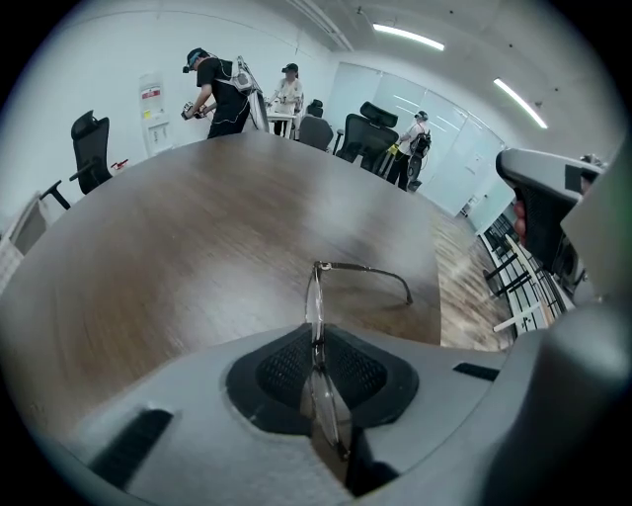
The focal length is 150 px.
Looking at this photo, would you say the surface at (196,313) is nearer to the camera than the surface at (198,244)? Yes.
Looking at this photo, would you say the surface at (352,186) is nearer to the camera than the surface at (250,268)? No.
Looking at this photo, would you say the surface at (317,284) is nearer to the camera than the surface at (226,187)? Yes.
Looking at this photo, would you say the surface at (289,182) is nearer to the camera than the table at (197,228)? No.
